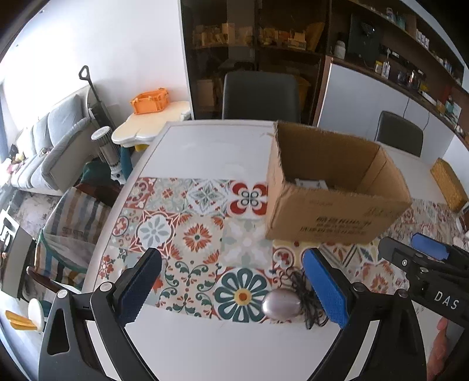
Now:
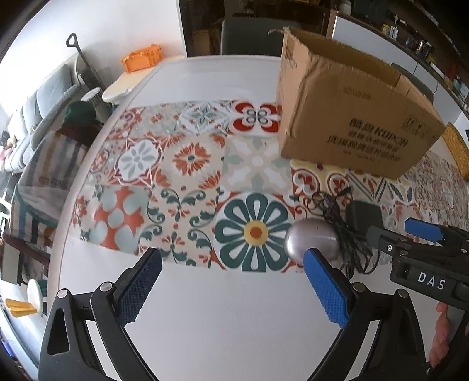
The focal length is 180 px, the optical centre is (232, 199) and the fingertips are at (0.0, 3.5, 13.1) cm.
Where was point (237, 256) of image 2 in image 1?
[229, 311]
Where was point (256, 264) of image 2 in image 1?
[242, 317]
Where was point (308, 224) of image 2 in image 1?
[279, 292]
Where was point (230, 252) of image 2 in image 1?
[224, 308]
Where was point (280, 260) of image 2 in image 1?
[259, 315]
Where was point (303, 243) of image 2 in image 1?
[275, 305]
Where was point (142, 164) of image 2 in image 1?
[158, 237]
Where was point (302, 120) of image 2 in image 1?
[278, 220]
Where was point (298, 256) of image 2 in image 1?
[272, 312]
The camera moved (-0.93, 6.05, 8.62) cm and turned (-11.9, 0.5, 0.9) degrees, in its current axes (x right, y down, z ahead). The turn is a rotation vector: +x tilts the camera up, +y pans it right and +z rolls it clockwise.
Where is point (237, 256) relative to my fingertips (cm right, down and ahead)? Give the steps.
Match in image 1: (229, 311)
Lens distortion: too large to triangulate
Estimated depth ≈ 18.3 cm
Right of the camera ≈ 0.5 cm
Down from the camera ≈ 6.0 cm
From the fingertips = (right, down, depth) − fingertips = (0.5, 6.0, 18.3) − (0.0, 3.5, 13.1) = (0.5, 2.5, 5.2) cm
Would closing now pinch that exact spot? no
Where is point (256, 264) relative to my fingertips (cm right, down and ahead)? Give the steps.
Match in image 1: (242, 317)
Lens distortion: too large to triangulate
Estimated depth ≈ 17.8 cm
Right of the camera ≈ 2.5 cm
Down from the camera ≈ 6.8 cm
From the fingertips = (right, down, depth) − fingertips = (2.5, 6.8, 17.8) − (0.0, 3.5, 13.1) = (2.5, 3.3, 4.7) cm
Would closing now pinch that exact spot? no
